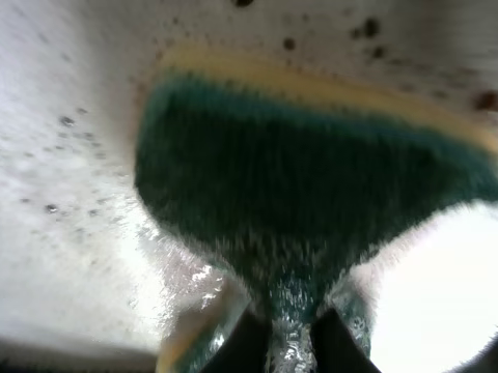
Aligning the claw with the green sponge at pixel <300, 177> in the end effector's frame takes 0.003 meters to the right and 0.044 meters up.
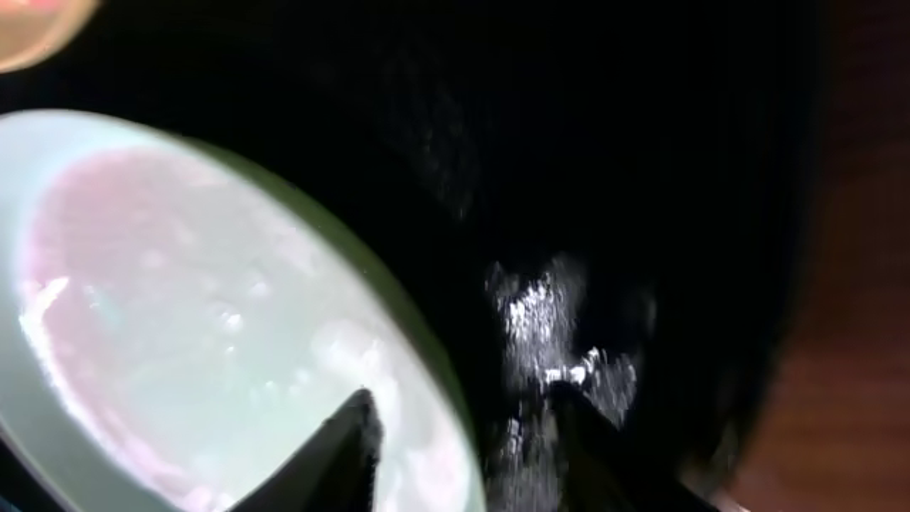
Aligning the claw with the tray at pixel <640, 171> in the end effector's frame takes 0.036 meters to the right and 0.049 meters up.
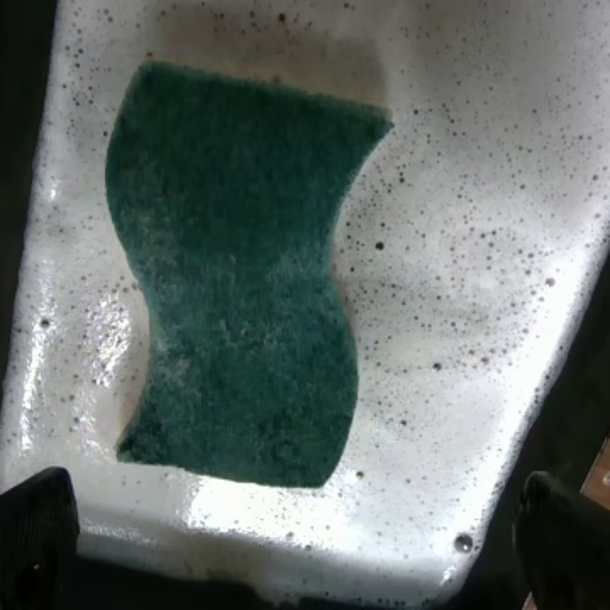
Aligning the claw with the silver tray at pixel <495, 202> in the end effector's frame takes 0.062 meters to the right and 0.026 meters up.
